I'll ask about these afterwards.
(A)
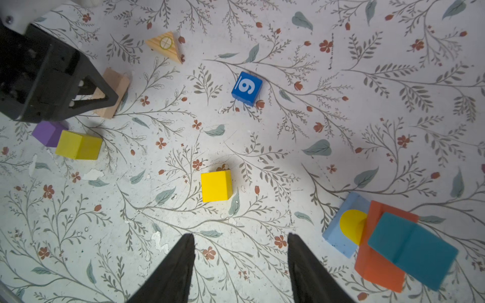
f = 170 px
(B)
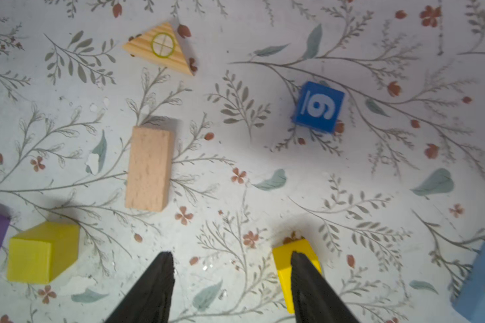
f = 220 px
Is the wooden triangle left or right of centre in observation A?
left
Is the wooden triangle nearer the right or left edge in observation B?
left
